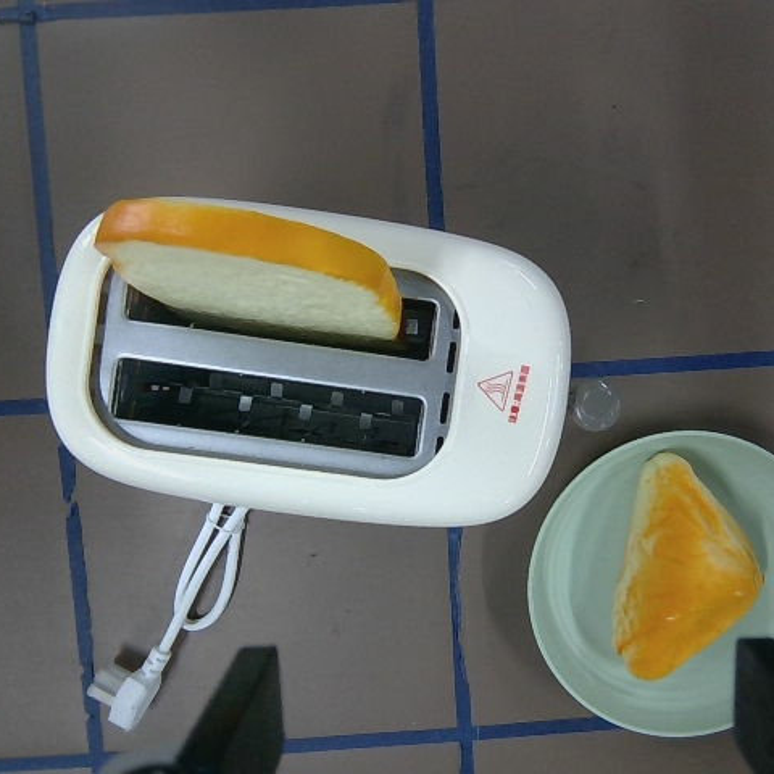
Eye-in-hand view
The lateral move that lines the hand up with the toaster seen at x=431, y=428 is 19 millimetres to the left.
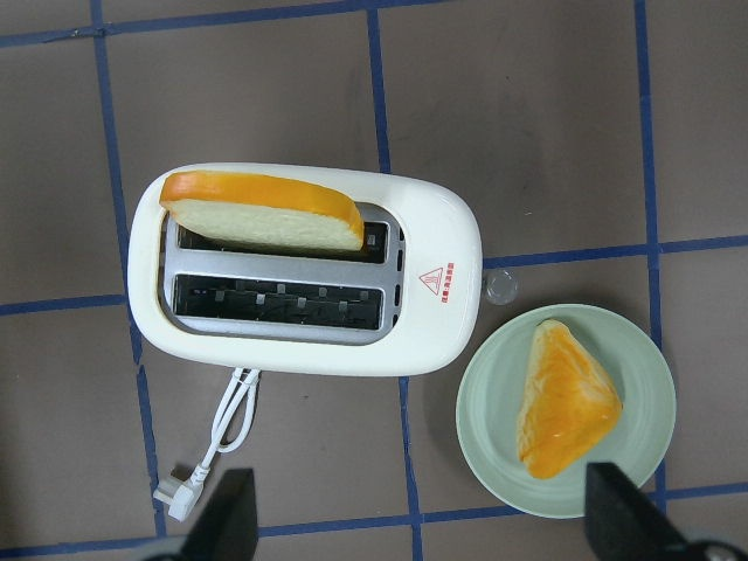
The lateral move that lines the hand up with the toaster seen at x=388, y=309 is 5 millimetres to the left.
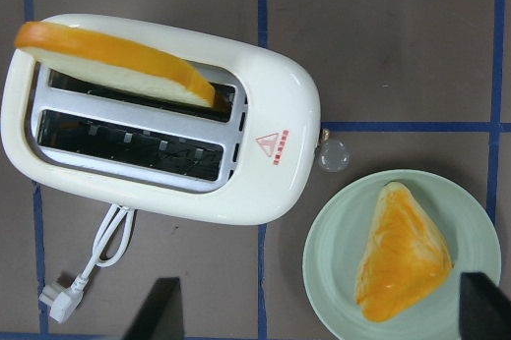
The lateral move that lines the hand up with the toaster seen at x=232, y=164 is 48 millimetres to the left.
